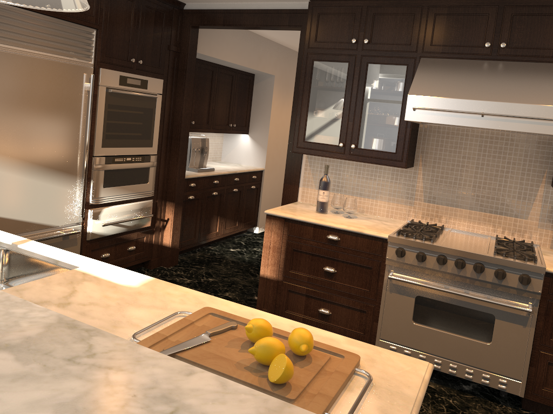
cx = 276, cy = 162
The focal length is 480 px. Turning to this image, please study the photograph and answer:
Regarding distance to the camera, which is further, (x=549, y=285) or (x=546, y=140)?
(x=546, y=140)

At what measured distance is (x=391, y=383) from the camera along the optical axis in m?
1.30

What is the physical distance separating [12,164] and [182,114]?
1.73 metres

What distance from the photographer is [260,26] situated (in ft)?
13.8

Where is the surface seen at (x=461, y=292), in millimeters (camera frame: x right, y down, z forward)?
(1138, 807, 2933)

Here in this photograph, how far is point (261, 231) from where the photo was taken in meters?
6.66

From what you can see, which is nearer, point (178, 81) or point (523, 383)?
point (523, 383)

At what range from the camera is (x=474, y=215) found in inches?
138

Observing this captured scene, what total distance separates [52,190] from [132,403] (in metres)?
3.08

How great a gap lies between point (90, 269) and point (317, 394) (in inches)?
44.7

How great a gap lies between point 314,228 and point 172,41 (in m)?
2.30

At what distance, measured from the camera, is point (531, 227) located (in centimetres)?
334

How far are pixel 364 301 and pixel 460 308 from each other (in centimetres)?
62

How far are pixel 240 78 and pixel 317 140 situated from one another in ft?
9.08

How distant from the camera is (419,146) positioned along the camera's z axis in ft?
12.0

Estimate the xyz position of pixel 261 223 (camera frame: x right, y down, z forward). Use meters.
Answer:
(-0.21, 0.86, 6.63)

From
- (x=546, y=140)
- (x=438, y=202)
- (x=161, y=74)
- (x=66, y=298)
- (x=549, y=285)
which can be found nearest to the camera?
(x=66, y=298)

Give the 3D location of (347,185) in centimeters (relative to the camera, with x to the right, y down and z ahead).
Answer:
(58, 19, 392)

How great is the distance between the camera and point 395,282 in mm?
3152

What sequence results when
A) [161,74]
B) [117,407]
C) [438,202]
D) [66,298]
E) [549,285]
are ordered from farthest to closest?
[161,74] > [438,202] > [549,285] > [66,298] > [117,407]

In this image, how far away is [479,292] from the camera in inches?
115

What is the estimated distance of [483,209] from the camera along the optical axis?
3473 mm

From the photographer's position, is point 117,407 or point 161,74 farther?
point 161,74
